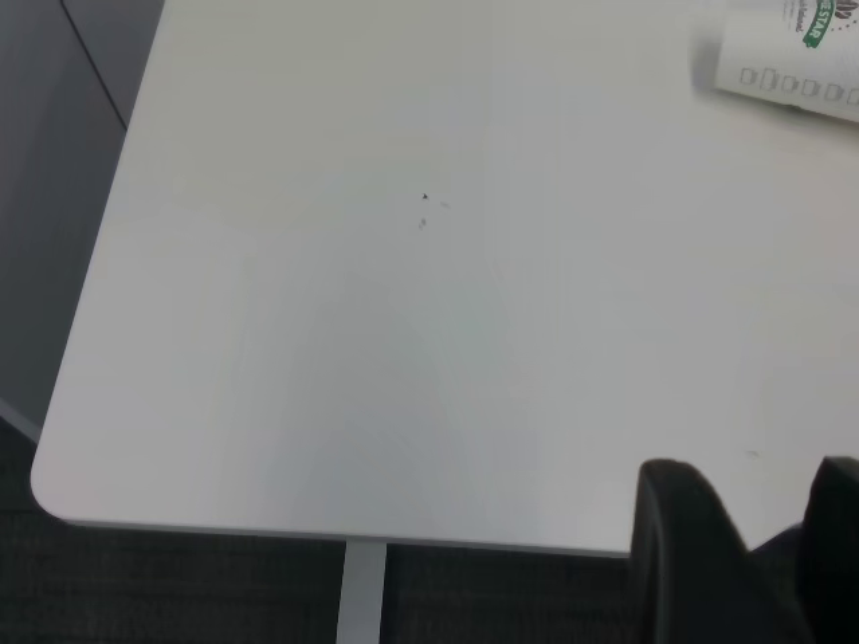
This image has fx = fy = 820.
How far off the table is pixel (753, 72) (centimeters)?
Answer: roughly 1.8cm
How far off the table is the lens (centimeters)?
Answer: roughly 47.7cm
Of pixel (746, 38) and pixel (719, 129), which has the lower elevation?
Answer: pixel (719, 129)
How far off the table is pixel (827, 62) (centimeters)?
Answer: roughly 5.6cm
